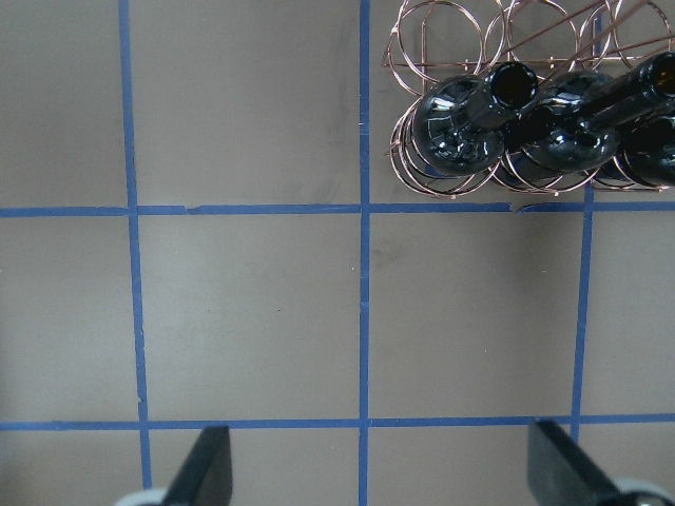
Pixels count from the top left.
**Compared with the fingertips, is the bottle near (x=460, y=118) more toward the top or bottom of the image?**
Top

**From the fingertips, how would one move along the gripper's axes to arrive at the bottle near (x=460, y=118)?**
Right: 6.7 centimeters, up: 13.2 centimeters and forward: 17.6 centimeters

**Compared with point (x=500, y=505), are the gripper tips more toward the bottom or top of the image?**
Top

